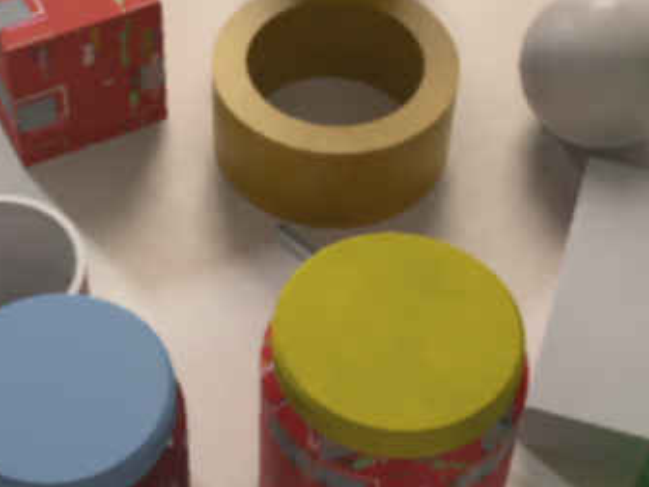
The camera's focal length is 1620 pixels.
[request] how far away is the jar @ [389, 412] from the camera in this shot
Answer in mm.
[reply] The depth is 509 mm.
[request] How far from the camera would you say the spot at pixel [427, 408] is? Answer in mm.
[reply] Close to 510 mm.
[request] So is the spot at pixel [447, 279] further from the camera than 310 mm, would you say?
[reply] Yes.
[request] Find the distance between the spot at pixel [340, 163] and the camera. Answer in mm.
[reply] It's 658 mm away.
[request] i need the depth for the spot at pixel [217, 281]
Answer in mm.
[reply] Its depth is about 670 mm.
[request] Estimate the camera's range to the spot at pixel [507, 261]. Answer in mm.
[reply] It's about 683 mm away.
